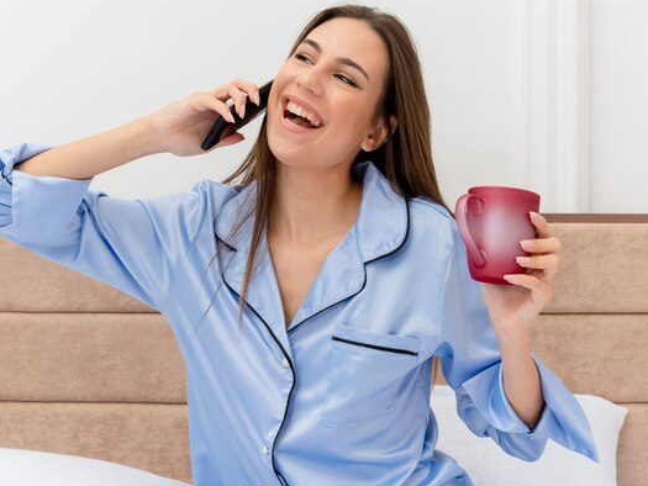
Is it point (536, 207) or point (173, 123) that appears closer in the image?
point (536, 207)

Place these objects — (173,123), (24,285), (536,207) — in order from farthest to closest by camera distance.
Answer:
(24,285)
(173,123)
(536,207)

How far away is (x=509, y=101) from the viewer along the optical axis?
2.07 metres

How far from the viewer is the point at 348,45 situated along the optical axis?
1.52 meters

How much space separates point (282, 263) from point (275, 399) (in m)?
0.24

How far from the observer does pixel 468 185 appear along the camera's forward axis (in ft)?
6.83

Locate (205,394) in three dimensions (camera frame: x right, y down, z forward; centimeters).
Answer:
(-20, 25, 153)

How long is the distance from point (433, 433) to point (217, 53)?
0.98 metres

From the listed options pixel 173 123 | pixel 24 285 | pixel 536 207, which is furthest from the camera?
pixel 24 285

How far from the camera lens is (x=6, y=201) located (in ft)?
4.78

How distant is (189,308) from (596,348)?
0.92 meters

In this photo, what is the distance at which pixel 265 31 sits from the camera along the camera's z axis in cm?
205

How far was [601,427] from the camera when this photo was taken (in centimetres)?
185

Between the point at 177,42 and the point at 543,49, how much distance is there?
81cm

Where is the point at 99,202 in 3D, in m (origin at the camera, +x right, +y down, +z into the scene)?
(-0.38, -0.07, 1.54)

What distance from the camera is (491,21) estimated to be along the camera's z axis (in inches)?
81.0

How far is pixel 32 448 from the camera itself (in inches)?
76.2

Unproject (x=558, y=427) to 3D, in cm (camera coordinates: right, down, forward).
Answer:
(38, 30, 147)

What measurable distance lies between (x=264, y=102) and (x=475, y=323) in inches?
20.1

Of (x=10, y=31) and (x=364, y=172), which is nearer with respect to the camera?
(x=364, y=172)

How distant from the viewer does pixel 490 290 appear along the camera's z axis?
4.53 ft

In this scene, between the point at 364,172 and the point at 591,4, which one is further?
the point at 591,4

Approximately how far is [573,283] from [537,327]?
121mm
